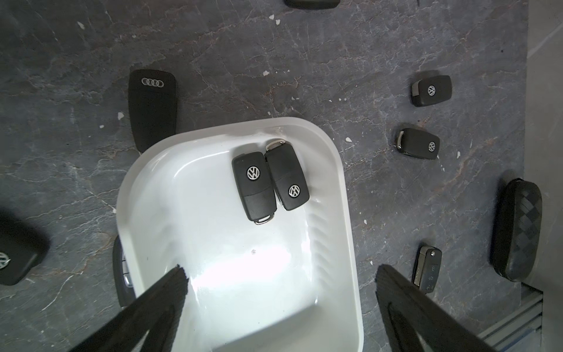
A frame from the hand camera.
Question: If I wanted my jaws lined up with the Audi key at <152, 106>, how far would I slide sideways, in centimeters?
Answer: 10.4cm left

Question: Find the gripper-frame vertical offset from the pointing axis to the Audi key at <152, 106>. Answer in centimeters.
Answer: 5.7cm up

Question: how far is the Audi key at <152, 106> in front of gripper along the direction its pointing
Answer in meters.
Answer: 0.102m

